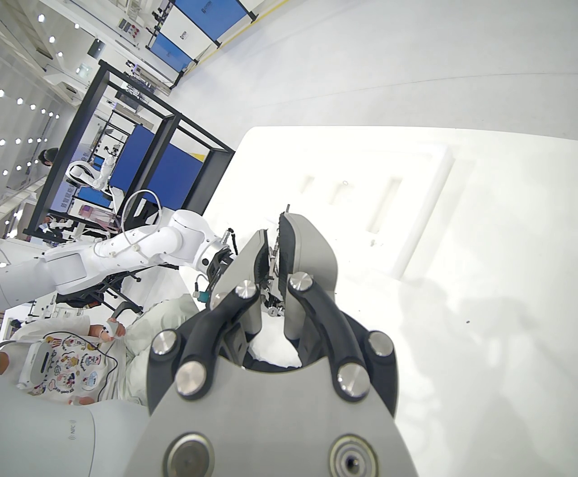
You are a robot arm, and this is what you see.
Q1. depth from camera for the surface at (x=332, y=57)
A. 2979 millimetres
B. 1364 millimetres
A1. B

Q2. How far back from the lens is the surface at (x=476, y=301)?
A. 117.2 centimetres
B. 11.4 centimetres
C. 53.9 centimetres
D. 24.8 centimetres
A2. D

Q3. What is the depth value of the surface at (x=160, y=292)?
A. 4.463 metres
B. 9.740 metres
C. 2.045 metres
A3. C

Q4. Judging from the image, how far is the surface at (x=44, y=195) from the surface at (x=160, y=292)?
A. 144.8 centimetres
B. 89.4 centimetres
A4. A

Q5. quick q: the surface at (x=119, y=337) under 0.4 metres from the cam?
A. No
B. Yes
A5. A

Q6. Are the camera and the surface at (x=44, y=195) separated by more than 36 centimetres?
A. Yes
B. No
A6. A

